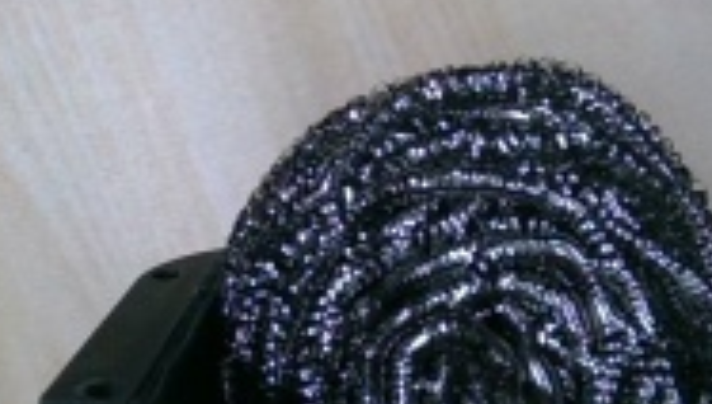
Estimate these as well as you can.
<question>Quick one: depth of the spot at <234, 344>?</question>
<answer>~7.3 centimetres.</answer>
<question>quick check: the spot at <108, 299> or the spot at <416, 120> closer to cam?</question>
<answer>The spot at <416, 120>.</answer>
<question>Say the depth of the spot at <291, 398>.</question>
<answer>~6.9 centimetres.</answer>
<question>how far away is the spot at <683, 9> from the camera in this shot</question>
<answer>~13.3 centimetres.</answer>
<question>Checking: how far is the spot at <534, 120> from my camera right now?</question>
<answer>~7.0 centimetres.</answer>
